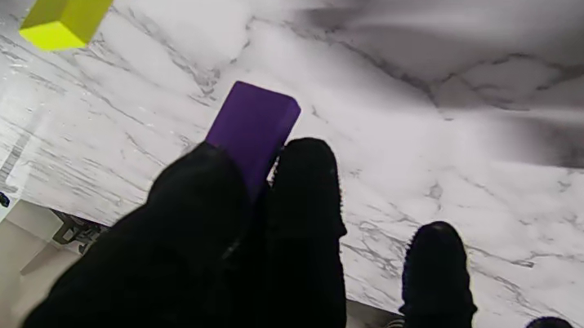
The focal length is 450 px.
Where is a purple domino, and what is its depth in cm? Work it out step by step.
Location: (251, 129)
Edges: (214, 120), (278, 152)
Size in the image = √((278 − 214)² + (152 − 120)²) = 72 px
Physical size ≈ 1.9 cm
Distance = focal length × physical size / size in the image = 450 × 1.9 / 72 = 11.9 cm
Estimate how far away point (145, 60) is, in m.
0.181
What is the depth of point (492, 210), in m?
0.192
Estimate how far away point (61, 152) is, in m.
0.386
